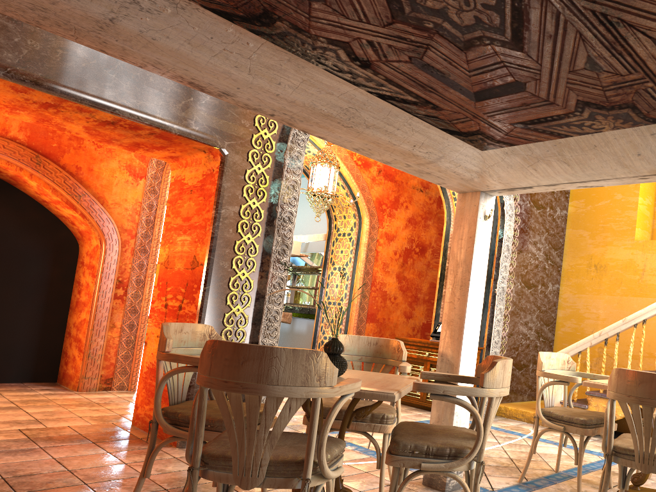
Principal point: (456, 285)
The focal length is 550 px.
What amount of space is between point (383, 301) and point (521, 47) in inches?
348

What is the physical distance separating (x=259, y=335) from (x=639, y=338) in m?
6.05

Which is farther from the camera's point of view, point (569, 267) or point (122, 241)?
point (569, 267)

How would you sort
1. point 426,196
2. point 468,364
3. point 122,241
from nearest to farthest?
point 468,364, point 122,241, point 426,196

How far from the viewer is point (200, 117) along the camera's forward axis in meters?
4.85

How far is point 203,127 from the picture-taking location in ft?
16.0

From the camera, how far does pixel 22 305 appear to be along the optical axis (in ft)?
23.4

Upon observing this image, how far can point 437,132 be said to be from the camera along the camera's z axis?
350cm

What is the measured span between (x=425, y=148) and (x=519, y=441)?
14.0 ft

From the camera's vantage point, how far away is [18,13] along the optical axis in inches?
90.8

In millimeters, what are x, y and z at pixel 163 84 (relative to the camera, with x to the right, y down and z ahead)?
(-2526, -1691, 4593)

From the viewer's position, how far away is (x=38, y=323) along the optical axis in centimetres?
727

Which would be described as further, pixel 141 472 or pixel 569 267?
pixel 569 267

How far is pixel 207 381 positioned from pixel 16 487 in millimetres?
2279

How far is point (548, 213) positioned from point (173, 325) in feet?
22.9

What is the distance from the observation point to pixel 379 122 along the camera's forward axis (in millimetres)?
3303

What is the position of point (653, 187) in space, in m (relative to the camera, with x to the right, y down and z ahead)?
(3.41, -1.73, 9.66)

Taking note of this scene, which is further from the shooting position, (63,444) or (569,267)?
(569,267)

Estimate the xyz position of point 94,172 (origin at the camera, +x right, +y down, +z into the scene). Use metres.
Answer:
(-4.70, -1.45, 6.99)

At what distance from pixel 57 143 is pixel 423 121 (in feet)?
19.1

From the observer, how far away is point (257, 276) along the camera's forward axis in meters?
5.33

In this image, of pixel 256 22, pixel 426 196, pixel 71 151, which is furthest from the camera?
pixel 426 196

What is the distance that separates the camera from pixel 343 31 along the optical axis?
2.37m
